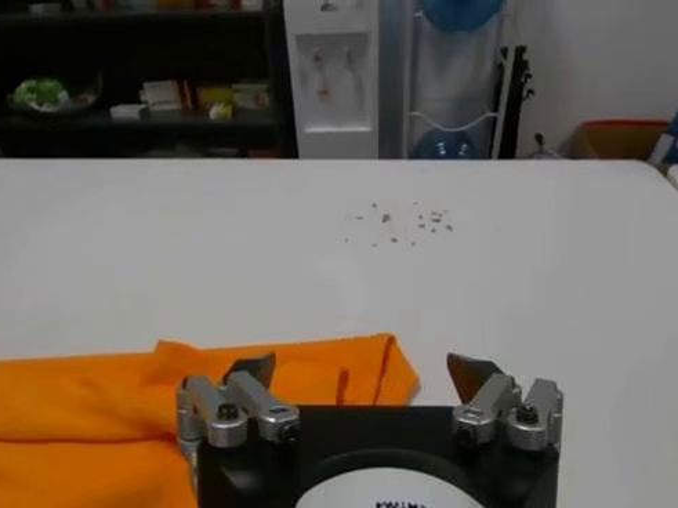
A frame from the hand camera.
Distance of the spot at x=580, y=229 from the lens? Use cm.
about 46.9 cm
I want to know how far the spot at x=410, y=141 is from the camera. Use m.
about 1.805 m
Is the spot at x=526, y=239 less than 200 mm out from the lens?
no
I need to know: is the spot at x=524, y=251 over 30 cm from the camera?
yes
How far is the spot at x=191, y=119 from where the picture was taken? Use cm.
about 178.6 cm
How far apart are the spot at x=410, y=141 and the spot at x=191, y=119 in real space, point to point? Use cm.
about 87.5 cm
